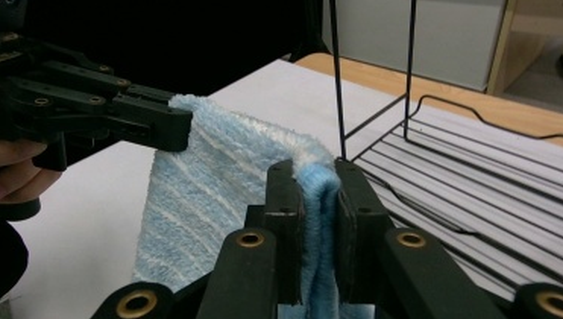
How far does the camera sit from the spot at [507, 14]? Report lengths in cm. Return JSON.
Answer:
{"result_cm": 121}
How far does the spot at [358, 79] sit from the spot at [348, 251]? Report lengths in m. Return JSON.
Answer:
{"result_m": 0.53}
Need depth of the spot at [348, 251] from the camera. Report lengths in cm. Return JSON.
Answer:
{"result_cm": 8}
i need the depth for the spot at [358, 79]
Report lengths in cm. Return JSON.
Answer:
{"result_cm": 57}
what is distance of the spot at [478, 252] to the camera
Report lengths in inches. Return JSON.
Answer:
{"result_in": 10}
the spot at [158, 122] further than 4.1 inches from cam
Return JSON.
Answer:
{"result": true}
